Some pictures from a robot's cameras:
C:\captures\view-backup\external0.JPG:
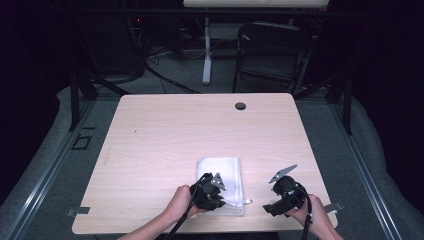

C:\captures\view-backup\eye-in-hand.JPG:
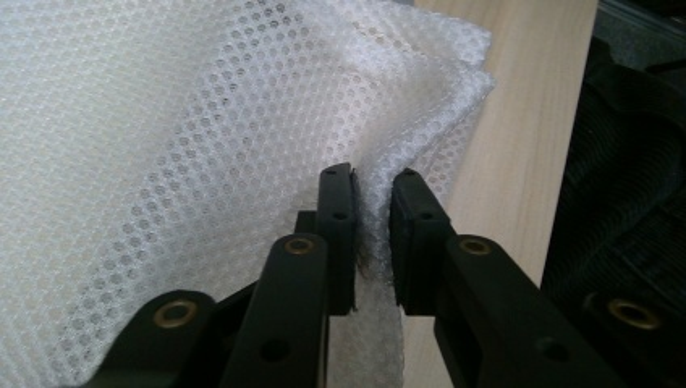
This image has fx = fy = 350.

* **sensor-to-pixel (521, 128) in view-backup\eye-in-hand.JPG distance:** 14.7 centimeters
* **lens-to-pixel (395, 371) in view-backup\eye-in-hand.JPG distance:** 9.3 centimeters
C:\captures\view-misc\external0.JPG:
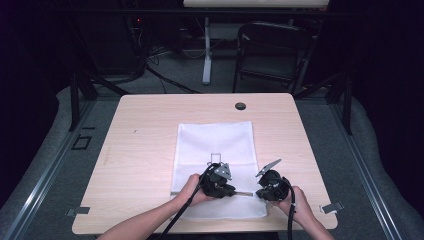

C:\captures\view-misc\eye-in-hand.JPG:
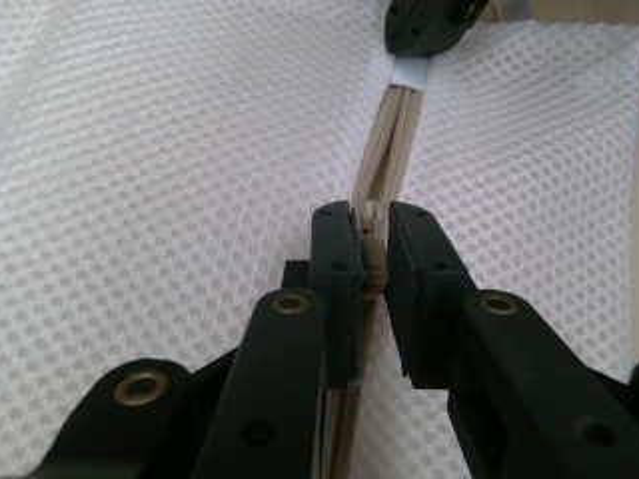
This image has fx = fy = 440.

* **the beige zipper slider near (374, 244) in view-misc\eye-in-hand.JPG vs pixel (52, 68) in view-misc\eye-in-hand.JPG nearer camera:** the beige zipper slider near (374, 244) in view-misc\eye-in-hand.JPG
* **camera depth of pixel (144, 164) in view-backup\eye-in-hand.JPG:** 11.9 centimeters
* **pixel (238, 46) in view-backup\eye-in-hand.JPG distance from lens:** 11.9 centimeters
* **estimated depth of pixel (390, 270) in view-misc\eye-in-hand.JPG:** 9.3 centimeters
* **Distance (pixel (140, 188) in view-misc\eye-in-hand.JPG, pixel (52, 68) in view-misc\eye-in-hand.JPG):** 4.9 centimeters
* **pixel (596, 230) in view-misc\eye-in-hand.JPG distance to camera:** 13.8 centimeters
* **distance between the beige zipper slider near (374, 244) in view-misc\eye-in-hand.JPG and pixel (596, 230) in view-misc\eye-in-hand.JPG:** 8.6 centimeters
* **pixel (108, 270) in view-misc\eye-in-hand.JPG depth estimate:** 11.3 centimeters
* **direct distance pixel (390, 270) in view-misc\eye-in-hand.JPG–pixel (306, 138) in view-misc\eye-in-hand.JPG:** 5.9 centimeters
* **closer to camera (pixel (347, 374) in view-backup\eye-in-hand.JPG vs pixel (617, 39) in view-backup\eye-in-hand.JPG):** pixel (347, 374) in view-backup\eye-in-hand.JPG
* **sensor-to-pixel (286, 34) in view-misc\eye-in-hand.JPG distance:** 14.9 centimeters
